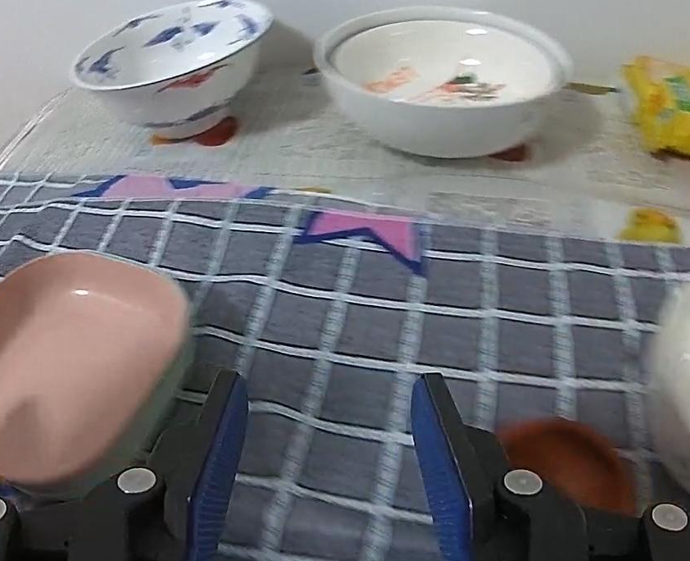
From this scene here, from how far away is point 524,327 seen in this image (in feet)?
0.87

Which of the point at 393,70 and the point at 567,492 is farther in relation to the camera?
the point at 393,70

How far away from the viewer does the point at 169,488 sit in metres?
0.07

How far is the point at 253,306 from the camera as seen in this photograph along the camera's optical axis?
0.28 meters

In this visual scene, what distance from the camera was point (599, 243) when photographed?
296 millimetres

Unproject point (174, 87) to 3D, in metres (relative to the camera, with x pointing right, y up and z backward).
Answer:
(-0.125, 0.141, -0.337)

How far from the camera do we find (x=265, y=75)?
0.48m

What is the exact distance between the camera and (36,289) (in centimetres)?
27.3

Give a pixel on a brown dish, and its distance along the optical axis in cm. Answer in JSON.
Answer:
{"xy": [574, 462], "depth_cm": 19.6}

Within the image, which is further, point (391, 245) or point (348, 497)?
point (391, 245)

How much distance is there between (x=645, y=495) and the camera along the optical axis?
19.5cm

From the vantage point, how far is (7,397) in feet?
0.77

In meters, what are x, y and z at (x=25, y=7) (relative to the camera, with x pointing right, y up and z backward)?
(-0.387, 0.327, -0.457)

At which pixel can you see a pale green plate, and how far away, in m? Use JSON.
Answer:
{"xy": [165, 389], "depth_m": 0.222}

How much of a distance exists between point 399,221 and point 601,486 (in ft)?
0.65

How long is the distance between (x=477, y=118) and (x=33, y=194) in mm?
361

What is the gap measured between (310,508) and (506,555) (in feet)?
0.49

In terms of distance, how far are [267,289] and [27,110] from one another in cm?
53.2

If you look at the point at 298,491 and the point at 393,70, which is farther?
the point at 393,70
